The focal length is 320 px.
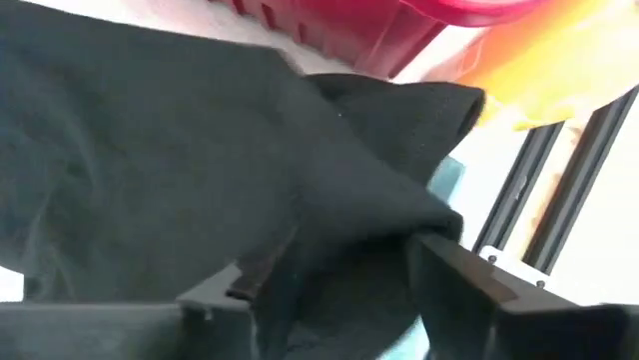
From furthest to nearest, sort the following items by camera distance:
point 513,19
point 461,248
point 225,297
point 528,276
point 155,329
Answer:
1. point 528,276
2. point 513,19
3. point 461,248
4. point 225,297
5. point 155,329

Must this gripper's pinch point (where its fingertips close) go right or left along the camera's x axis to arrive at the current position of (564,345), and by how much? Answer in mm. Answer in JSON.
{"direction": "right", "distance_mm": 24}

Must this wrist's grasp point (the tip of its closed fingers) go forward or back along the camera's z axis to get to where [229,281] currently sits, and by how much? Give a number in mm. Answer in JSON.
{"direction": "back", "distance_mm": 45}

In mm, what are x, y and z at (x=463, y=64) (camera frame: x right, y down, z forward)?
(99, -81, 222)

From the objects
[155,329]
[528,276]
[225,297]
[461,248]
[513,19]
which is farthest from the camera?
[528,276]

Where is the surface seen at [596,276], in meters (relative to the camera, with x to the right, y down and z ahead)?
(0.276, 0.095, 0.319)

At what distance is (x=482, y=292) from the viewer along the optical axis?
0.06 meters

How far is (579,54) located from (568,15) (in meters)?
0.02

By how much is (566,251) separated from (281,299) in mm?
350

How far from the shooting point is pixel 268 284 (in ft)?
0.22

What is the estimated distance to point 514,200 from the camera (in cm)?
31.3

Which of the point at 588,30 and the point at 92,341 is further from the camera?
the point at 588,30

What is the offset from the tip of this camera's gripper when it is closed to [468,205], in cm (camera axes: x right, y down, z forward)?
(13.6, 0.5, 20.8)

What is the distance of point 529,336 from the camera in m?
0.05

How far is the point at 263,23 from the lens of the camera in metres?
0.30

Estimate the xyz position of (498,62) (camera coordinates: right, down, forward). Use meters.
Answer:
(0.105, -0.070, 0.188)

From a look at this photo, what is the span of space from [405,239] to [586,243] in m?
0.33

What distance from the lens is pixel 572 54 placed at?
0.16 meters

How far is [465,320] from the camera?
69mm

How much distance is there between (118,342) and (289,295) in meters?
0.06

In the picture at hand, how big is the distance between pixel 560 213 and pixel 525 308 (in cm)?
32.3

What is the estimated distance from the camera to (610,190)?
323 mm

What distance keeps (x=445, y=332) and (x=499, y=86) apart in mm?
176

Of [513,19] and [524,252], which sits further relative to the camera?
[524,252]

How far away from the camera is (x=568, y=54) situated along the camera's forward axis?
16.1 cm

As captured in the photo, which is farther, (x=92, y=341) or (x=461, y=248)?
(x=461, y=248)

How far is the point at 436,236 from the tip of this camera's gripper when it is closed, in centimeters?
2.8
